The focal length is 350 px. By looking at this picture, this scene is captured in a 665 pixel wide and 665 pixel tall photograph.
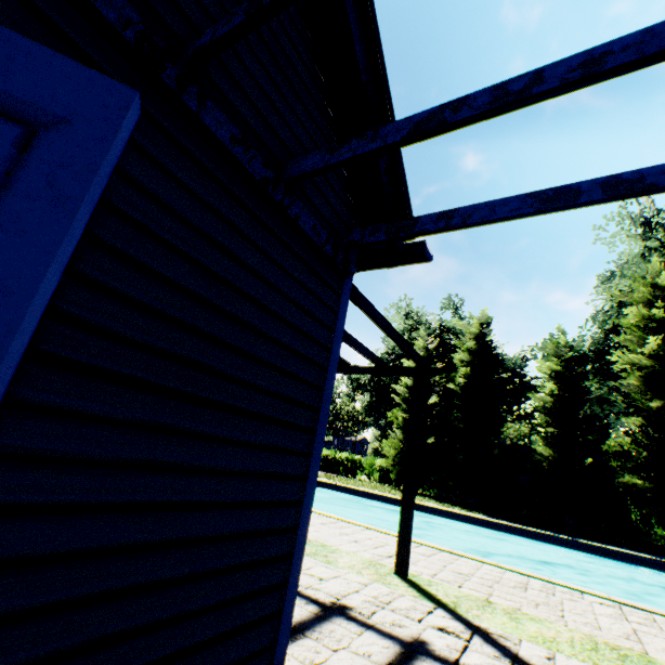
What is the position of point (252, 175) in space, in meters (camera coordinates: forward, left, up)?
(2.12, 0.48, 0.95)

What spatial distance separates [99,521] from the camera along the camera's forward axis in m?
1.38

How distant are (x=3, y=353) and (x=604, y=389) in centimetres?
4041

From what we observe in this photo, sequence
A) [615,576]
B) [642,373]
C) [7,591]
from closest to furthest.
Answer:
[7,591]
[615,576]
[642,373]

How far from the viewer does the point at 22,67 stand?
85 cm

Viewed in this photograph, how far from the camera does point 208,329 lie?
1.86 m

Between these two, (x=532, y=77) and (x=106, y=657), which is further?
(x=532, y=77)

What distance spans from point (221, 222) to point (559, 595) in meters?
7.06

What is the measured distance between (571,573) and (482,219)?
16708 millimetres

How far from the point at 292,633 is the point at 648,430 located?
2403 cm

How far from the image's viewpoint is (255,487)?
211cm

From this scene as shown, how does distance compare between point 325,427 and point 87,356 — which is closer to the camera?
point 87,356

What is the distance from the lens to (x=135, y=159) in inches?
61.4

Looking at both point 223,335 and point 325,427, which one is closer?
point 223,335

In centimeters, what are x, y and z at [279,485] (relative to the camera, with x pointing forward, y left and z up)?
(230, 35, -102)

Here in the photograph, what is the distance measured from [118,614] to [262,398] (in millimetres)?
1162

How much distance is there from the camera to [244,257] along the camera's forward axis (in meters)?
2.10

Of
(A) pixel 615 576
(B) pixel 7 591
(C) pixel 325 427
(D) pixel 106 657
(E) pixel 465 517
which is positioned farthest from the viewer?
(E) pixel 465 517

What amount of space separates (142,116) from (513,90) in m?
1.72

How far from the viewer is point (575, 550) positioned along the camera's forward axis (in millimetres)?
13276

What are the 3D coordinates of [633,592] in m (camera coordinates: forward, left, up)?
(12.13, -10.59, -9.19)

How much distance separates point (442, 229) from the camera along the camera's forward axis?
2.51 m

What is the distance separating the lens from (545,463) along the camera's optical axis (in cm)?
2211
